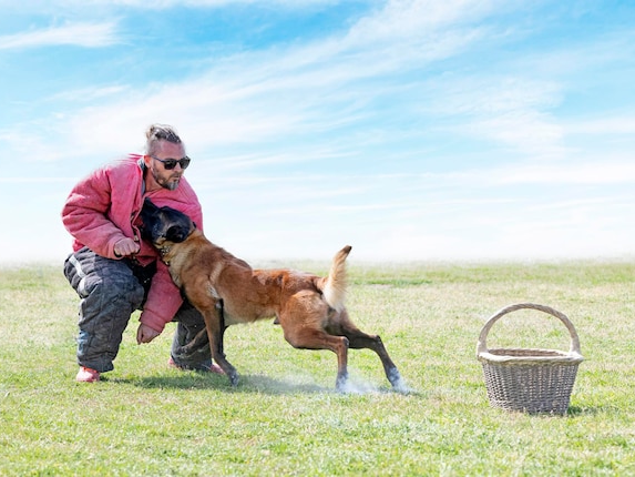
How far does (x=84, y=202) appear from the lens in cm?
789

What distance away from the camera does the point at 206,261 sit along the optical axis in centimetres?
789

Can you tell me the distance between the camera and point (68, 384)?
7.71 metres

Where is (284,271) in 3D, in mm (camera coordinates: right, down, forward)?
(-327, 321, 7553)

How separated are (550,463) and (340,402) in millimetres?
2223

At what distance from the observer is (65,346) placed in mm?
10961

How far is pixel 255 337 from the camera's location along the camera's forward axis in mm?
11892

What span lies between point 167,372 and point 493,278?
17107mm

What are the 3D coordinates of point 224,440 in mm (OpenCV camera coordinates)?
(-650, 1413, 5367)

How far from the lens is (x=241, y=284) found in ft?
25.1

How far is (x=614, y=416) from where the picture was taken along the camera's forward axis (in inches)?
242

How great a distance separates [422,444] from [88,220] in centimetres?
438

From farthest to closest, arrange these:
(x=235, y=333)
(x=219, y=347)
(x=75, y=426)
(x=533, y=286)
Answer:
1. (x=533, y=286)
2. (x=235, y=333)
3. (x=219, y=347)
4. (x=75, y=426)

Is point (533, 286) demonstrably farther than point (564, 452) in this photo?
Yes

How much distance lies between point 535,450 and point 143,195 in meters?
4.80

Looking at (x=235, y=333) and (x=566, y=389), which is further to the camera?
(x=235, y=333)

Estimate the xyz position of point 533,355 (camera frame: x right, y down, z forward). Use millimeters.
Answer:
(1973, 1068, 7036)

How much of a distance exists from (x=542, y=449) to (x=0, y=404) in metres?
4.59

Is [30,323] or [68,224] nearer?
[68,224]

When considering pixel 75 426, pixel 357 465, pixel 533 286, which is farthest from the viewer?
pixel 533 286

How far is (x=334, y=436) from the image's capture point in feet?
17.6

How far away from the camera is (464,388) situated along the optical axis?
7.58 meters

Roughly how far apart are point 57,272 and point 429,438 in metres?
26.1
